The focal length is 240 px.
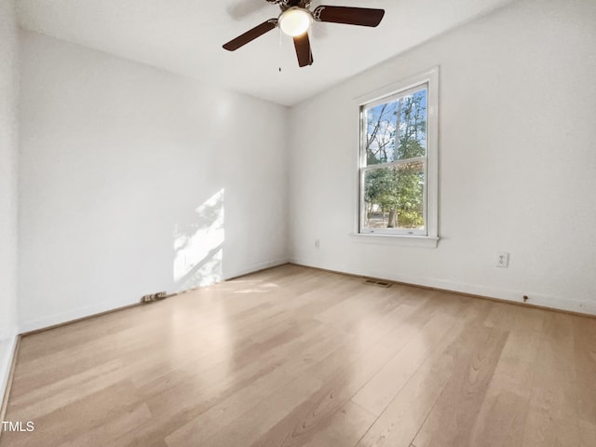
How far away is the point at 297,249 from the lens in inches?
148

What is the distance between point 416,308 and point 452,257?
699 mm

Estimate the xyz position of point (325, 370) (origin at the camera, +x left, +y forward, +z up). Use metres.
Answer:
(-0.14, 1.26, -0.77)

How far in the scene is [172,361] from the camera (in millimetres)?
1386

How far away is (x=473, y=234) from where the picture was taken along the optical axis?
2195 millimetres

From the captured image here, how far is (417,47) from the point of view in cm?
245

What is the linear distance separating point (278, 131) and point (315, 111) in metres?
0.63

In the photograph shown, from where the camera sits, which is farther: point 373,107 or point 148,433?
point 373,107

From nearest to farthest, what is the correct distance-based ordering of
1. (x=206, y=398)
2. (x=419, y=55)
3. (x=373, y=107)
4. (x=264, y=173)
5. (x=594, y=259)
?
(x=206, y=398) < (x=594, y=259) < (x=419, y=55) < (x=373, y=107) < (x=264, y=173)

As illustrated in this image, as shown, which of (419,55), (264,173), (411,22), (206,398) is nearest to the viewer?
(206,398)

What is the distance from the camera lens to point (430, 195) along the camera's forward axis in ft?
7.91

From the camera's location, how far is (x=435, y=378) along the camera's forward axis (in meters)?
1.17

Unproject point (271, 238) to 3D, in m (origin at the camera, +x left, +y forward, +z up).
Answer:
(0.40, 3.65, -0.23)

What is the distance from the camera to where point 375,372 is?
1.24m

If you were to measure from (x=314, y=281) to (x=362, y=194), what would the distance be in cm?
124

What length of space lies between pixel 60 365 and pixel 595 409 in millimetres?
2630

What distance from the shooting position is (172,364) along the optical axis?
53.5 inches

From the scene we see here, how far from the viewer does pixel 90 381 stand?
4.09 ft

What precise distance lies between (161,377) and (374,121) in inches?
123

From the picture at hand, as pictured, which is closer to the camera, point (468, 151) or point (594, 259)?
point (594, 259)

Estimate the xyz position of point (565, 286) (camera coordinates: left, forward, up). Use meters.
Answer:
(-2.03, 1.82, -0.48)

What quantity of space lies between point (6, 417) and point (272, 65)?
317cm

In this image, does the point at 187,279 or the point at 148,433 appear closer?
the point at 148,433
